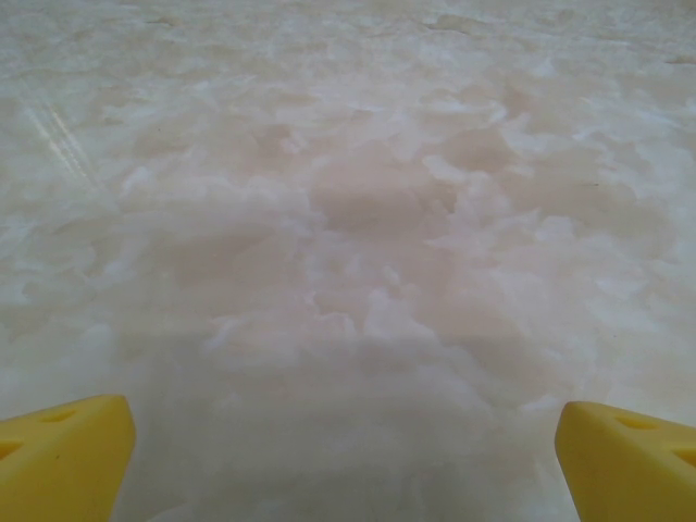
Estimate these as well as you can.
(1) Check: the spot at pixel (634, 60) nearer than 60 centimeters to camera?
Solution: yes
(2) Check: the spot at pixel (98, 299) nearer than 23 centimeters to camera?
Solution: yes
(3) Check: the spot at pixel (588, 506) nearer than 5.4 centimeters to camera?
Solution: no
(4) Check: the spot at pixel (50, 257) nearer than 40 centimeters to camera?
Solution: yes
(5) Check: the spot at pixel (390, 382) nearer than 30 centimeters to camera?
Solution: yes
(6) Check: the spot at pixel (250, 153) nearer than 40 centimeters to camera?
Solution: yes
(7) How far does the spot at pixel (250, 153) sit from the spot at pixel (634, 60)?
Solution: approximately 26.1 centimeters
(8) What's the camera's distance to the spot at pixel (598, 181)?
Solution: approximately 21.3 centimeters
